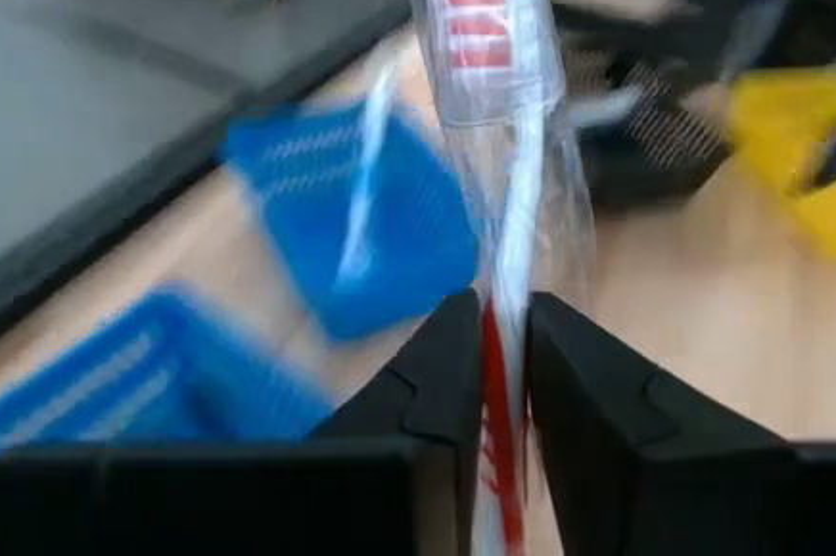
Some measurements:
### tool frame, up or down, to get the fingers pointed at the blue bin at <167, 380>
down

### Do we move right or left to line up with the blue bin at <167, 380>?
left

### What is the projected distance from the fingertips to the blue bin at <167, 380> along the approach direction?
~0.157 metres

